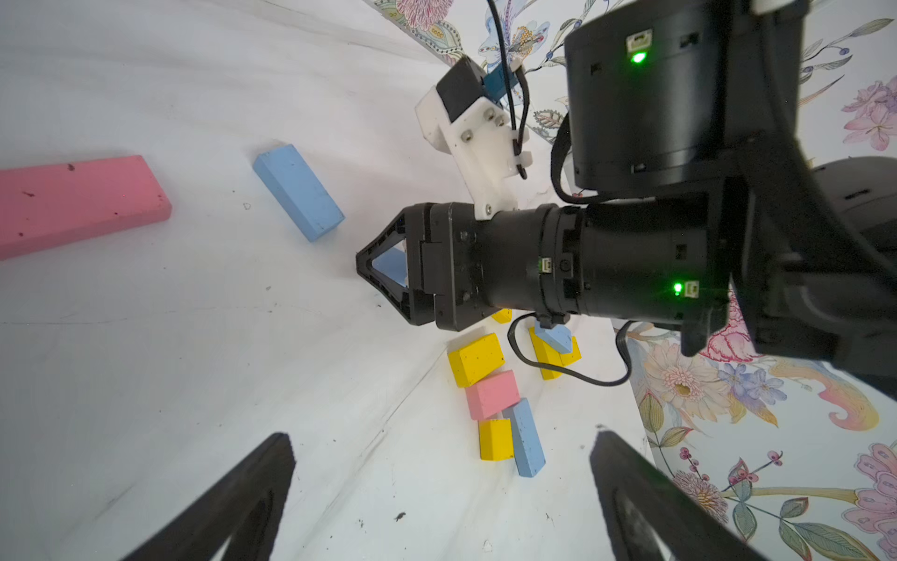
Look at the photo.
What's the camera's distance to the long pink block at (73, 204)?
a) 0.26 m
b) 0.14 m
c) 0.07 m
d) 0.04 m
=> b)
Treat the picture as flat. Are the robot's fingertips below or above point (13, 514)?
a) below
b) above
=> b)
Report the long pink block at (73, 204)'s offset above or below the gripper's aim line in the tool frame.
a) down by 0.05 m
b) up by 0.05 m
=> b)
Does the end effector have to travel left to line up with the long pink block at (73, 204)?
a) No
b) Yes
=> b)
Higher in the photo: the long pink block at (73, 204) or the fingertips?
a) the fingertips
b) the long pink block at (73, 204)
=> b)
